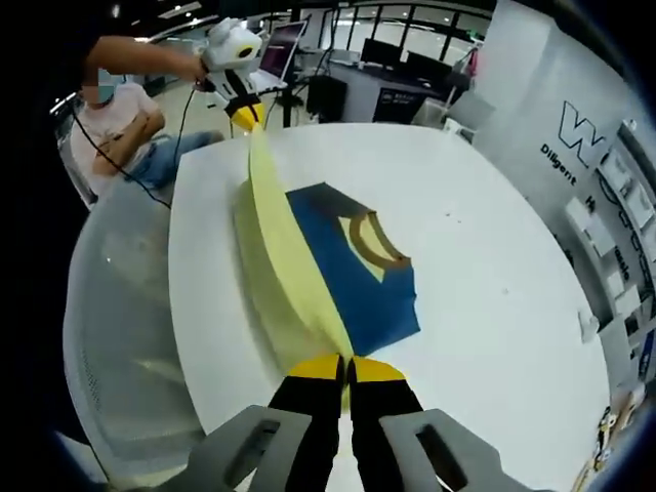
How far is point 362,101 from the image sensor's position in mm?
1852

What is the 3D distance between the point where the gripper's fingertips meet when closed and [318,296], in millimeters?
41

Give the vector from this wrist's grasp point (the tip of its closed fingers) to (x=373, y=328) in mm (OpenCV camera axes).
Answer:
(35, 45, 159)

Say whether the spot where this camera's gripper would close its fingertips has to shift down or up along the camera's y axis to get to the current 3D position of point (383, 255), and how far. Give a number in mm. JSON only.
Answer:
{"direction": "up", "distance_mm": 56}

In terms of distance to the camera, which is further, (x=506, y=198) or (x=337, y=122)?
(x=337, y=122)

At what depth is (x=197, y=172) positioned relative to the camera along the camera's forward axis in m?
0.42

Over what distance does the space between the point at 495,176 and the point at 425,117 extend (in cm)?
154.5

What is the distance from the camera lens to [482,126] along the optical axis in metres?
1.48

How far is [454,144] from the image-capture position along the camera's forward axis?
2.509ft

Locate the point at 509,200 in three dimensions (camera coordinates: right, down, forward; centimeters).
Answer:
(63.2, -20.8, 60.6)

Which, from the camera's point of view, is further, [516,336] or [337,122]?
[337,122]

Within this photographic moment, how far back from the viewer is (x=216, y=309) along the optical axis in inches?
10.69

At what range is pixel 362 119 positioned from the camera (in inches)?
77.88

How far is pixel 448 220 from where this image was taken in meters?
0.45

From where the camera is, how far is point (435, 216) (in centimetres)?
45.1

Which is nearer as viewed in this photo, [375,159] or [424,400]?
[424,400]

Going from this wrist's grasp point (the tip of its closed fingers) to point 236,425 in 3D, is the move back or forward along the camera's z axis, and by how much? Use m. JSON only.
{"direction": "back", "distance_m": 0.081}

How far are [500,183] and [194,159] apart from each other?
3.513 ft

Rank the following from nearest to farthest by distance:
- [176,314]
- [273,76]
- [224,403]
[224,403]
[176,314]
[273,76]

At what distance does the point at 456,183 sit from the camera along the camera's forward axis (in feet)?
1.83

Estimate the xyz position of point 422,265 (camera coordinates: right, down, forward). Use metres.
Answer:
(0.148, 0.018, 0.370)

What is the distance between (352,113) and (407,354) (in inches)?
98.00

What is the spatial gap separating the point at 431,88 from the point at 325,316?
2724 mm

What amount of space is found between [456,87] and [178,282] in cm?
277.9

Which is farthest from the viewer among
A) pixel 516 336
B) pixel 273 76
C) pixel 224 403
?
pixel 273 76

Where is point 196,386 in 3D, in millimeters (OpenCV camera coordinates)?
(-194, 177, 205)

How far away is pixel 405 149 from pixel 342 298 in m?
0.55
